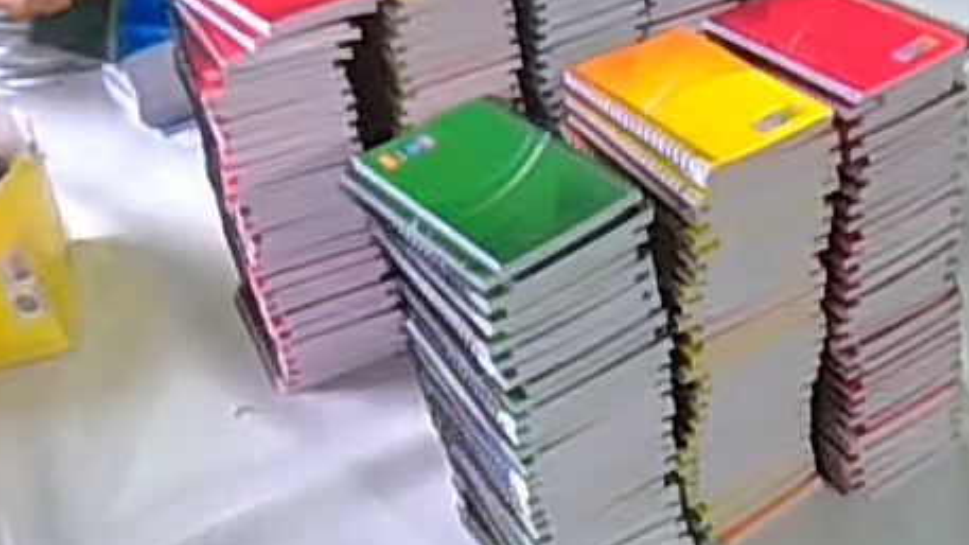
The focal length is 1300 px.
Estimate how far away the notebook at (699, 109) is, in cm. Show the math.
Opposite edges: (564, 81), (835, 140)
True span ≈ 14.5 cm
Span in the image = sqrt((835 - 564)^2 + (140 - 81)^2) = 277 px
Depth = focal length * true span / span in the image = 1300 * 14.5 / 277 = 68.1 cm
